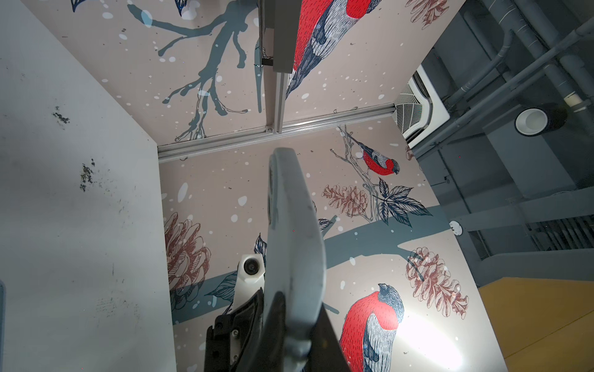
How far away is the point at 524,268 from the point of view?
59.33 inches

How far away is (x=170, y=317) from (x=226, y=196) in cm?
34.5

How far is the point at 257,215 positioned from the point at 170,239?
11.06 inches

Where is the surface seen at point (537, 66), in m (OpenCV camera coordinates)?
(1.570, -0.699, 1.351)

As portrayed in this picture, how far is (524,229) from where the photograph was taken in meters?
1.714

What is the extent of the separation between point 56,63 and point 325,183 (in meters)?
0.693

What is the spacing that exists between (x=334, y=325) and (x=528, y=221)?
1963 mm

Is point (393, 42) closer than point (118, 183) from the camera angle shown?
No

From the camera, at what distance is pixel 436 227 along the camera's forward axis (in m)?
0.760

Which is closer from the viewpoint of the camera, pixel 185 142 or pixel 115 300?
pixel 115 300

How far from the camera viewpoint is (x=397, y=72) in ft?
2.482

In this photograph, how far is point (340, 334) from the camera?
628 mm

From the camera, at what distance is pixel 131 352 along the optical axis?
376 millimetres

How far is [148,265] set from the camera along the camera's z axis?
0.490 m

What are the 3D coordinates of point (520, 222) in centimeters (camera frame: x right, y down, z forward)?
(179.9, 30.4, 167.0)

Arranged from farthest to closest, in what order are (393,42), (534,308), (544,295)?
1. (544,295)
2. (534,308)
3. (393,42)

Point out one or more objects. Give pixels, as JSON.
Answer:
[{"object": "pale phone case", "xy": [290, 232]}]

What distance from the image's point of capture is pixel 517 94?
1.547 metres
